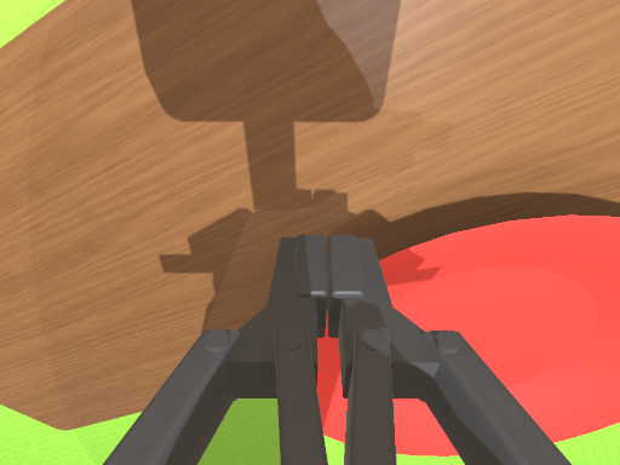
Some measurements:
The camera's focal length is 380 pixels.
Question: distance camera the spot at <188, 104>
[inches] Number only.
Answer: 4.8

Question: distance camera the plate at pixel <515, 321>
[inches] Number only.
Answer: 7.5

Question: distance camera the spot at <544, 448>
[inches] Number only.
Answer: 2.5

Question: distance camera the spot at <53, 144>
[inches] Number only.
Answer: 5.2

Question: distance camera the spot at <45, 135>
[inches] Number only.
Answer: 5.1

